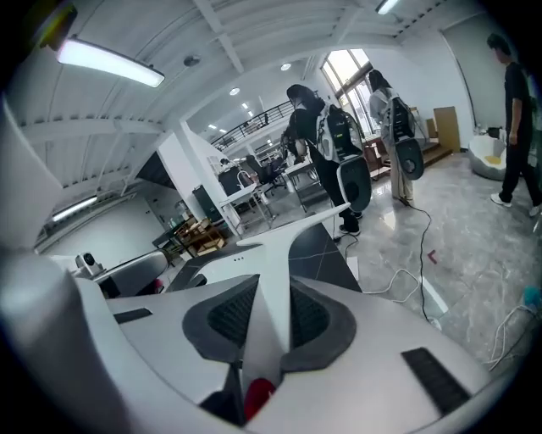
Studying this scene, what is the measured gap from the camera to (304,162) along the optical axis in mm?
2058

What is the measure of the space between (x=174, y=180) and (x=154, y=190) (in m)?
2.658

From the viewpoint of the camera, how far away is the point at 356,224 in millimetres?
1241

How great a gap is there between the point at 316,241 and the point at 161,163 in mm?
4123

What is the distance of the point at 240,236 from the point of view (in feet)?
8.011

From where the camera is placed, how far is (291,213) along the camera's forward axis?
2402mm

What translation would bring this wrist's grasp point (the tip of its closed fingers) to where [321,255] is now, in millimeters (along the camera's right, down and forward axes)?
(136, 59, 213)

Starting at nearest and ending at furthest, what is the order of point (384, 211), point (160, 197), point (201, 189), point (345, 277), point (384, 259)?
point (345, 277)
point (384, 259)
point (384, 211)
point (201, 189)
point (160, 197)

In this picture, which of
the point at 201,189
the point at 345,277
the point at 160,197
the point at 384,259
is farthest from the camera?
the point at 160,197

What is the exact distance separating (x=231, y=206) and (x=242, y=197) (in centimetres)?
49.7

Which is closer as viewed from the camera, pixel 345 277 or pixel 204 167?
pixel 345 277

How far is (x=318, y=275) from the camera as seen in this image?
272mm

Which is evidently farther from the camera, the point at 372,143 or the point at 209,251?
the point at 209,251

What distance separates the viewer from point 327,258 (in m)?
0.304

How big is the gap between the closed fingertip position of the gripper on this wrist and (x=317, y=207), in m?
2.188

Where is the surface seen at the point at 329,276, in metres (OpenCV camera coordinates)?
(0.127, 0.142, 0.258)

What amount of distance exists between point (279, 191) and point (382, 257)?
2.461 meters

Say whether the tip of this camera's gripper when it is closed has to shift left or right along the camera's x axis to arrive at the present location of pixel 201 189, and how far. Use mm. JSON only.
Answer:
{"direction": "left", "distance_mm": 1552}

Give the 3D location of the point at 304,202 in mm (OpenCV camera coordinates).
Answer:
(583, -206, 2303)

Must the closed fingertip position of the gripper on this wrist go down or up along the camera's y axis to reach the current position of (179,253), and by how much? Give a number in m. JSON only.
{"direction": "down", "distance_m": 1.002}

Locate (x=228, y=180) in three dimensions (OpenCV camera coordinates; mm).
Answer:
(-929, -698, 2568)

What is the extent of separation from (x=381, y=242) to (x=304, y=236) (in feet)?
3.602

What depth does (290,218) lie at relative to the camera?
7.451ft

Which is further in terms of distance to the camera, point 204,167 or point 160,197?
point 160,197

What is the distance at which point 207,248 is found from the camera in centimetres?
253.2

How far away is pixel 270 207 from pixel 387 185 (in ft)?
6.985

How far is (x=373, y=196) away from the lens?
1.623 meters
